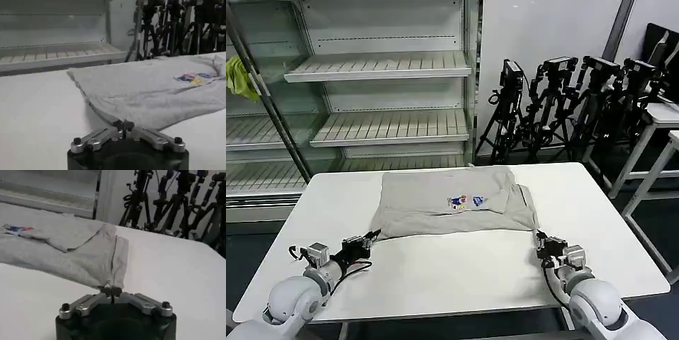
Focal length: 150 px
**Question:** How far away from the viewer does the surface at [24, 220] sit?
**Answer:** The camera sees the surface at [24, 220] at a depth of 0.444 m.

**Question:** Depth estimate for the folded cloth located at [112, 269], please.
**Answer:** In camera coordinates, the folded cloth located at [112, 269] has a depth of 0.290 m.

**Question:** Work out how far the surface at [119, 193] is from the camera's viewpoint.
**Answer:** The depth at the surface at [119, 193] is 1.311 m.

**Question:** How much more distant than the surface at [137, 267] is the surface at [189, 187]?
**Answer:** From the viewpoint, the surface at [189, 187] is farther than the surface at [137, 267] by approximately 0.643 m.

**Question:** Give the depth of the surface at [125, 219] relative to the camera.
**Answer:** Looking through the camera, the surface at [125, 219] is about 1.018 m away.

**Question:** Estimate how far the folded cloth located at [112, 269] lies from the surface at [24, 220] in the physical scene.
**Answer:** The Euclidean distance from the surface at [24, 220] to the folded cloth located at [112, 269] measures 0.333 m.

**Question:** Of the surface at [44, 257] and the surface at [120, 235], which sits deeper in the scene?
**Answer:** Between the surface at [44, 257] and the surface at [120, 235], the more distant from the lens is the surface at [120, 235].

